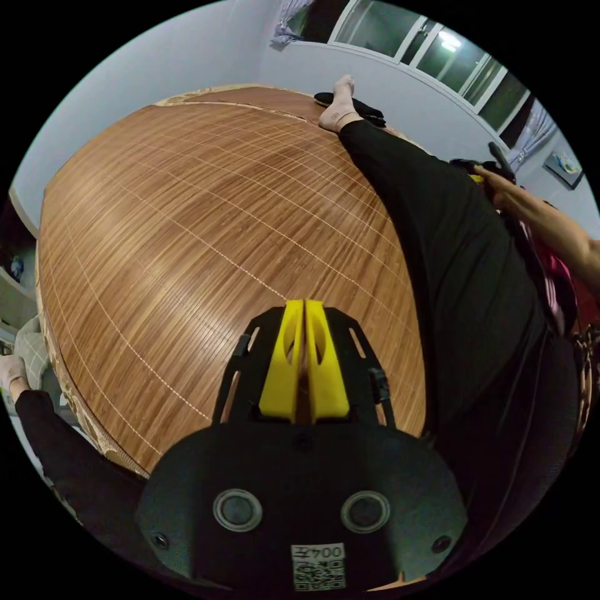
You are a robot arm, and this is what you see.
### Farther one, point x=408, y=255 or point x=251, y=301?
Point x=408, y=255

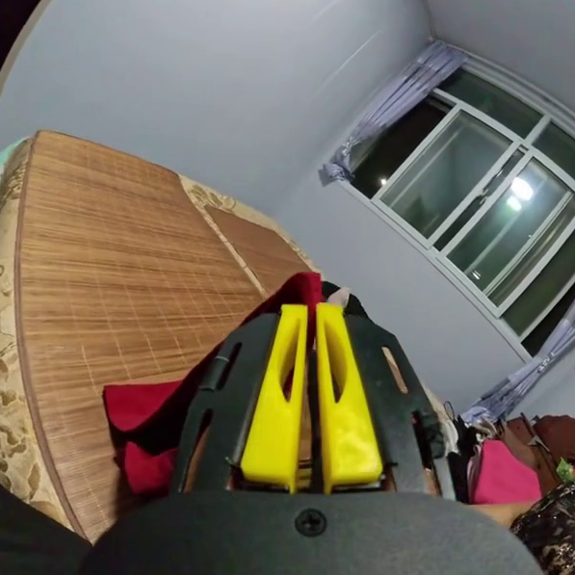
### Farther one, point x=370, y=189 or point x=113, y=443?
Point x=370, y=189

